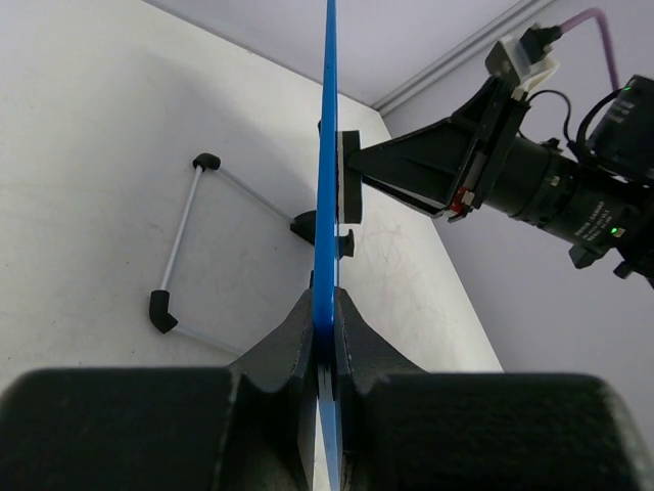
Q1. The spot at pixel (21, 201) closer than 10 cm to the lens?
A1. no

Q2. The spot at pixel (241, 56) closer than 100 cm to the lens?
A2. yes

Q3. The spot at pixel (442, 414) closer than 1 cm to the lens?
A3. no

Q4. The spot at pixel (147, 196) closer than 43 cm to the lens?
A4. yes

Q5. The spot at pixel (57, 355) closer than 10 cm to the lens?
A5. no

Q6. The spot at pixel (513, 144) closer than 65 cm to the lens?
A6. yes

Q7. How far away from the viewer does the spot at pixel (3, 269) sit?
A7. 18.4 cm

